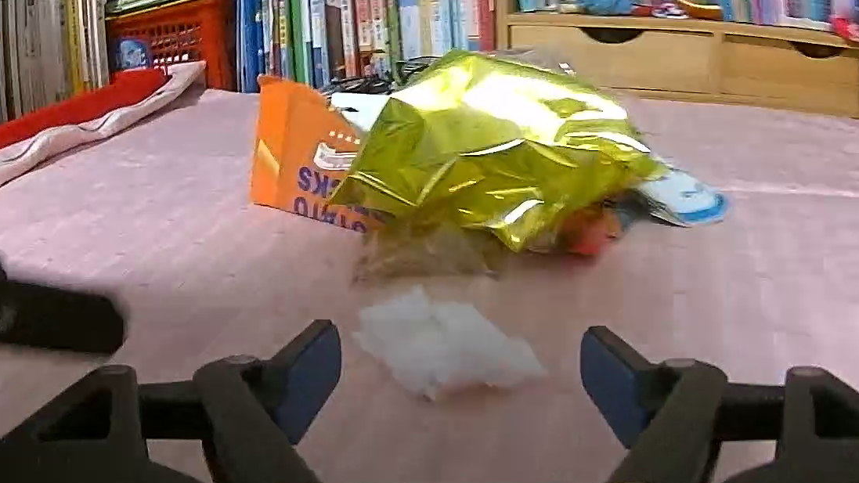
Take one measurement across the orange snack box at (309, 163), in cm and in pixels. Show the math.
Physical size ≈ 7.8 cm
Edge pixels: (305, 217), (317, 89)
Size in the image = √((317 − 305)² + (217 − 89)²) = 129 px
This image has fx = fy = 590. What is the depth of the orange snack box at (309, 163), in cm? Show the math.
Depth = focal length × physical size ÷ size in the image = 590 × 7.8 ÷ 129 = 35.7 cm
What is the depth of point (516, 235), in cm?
26.6
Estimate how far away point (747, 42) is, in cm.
59.2
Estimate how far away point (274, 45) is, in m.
0.74
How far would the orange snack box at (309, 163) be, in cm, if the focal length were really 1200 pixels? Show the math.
Depth = focal length × physical size ÷ size in the image = 1200 × 7.8 ÷ 129 = 72.6 cm
